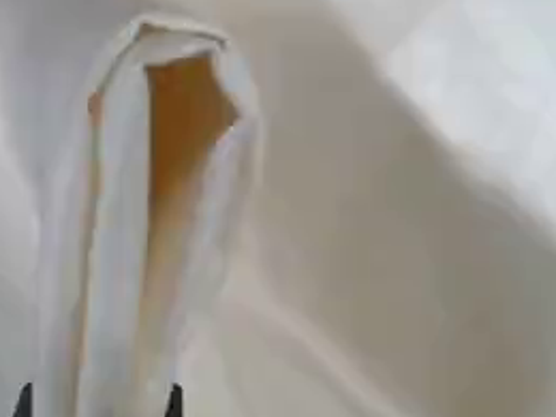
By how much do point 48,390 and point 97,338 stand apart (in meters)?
0.012

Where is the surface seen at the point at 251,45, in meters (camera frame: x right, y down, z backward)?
(-0.008, -0.048, -0.242)

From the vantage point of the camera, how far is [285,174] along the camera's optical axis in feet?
0.852

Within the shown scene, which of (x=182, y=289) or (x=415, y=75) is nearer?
(x=182, y=289)

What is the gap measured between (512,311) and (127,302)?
16.8cm

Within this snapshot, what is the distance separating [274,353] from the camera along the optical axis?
0.290 meters

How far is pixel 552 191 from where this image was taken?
0.829 ft

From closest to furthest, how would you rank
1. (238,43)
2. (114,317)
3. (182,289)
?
(114,317) → (182,289) → (238,43)

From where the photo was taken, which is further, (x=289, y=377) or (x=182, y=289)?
(x=289, y=377)

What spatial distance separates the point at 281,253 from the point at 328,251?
15 mm

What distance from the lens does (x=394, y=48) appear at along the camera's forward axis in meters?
0.238

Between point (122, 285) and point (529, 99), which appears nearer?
point (122, 285)

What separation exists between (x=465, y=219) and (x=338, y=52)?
2.51 inches

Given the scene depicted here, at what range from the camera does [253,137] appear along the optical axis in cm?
25.0

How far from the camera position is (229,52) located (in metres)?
0.235

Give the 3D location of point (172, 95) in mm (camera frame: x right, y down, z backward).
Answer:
(-21, -23, -163)

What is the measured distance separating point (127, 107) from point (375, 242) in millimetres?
140

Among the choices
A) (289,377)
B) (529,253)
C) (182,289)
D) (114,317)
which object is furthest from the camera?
(289,377)

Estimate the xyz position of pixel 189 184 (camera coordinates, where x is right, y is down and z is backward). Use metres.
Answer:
(-0.018, -0.005, -0.164)

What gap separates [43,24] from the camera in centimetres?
23.5

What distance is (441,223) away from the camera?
261mm

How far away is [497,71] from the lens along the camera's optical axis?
0.784 feet

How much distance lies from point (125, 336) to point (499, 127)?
14.9cm
